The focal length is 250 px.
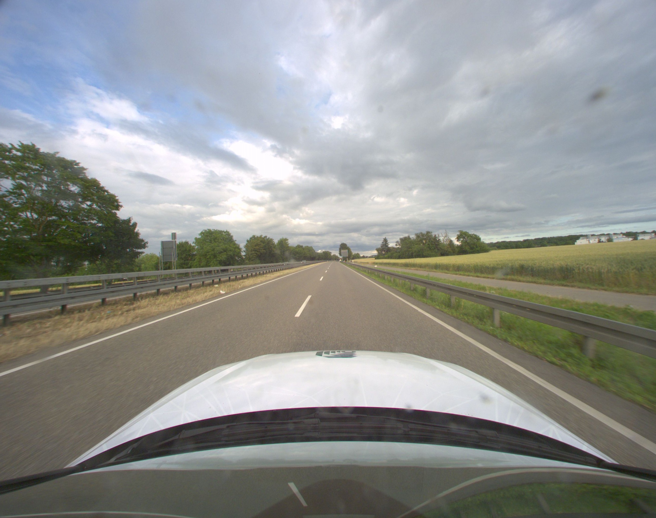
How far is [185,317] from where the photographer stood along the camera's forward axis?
6786mm

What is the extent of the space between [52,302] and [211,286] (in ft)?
26.7

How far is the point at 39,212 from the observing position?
17.6 meters

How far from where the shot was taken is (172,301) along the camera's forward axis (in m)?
9.18

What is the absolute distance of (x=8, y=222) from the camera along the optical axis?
16.8 metres

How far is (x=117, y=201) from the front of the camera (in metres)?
20.3

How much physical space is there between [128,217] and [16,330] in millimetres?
22391

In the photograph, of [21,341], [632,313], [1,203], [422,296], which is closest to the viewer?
[21,341]

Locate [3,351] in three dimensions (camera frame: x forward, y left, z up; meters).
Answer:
(4.20, 5.63, -1.58)

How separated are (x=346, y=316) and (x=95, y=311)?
818cm

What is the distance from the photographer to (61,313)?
796 cm

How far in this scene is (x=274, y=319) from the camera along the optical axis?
6.38 metres

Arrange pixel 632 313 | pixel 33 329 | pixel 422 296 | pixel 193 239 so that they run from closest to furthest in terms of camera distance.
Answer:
pixel 33 329
pixel 632 313
pixel 422 296
pixel 193 239

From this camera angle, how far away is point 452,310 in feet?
22.5

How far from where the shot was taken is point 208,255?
56.6 m

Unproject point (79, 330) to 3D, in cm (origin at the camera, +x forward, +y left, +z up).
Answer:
(530, 548, -156)

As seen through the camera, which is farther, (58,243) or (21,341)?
(58,243)

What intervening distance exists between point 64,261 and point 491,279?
33.8m

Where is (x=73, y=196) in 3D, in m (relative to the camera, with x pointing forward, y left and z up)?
(19.50, 20.58, 4.80)

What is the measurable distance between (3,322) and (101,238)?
17906 millimetres

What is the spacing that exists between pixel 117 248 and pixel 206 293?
18.1 metres

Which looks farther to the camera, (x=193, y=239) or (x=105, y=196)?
(x=193, y=239)
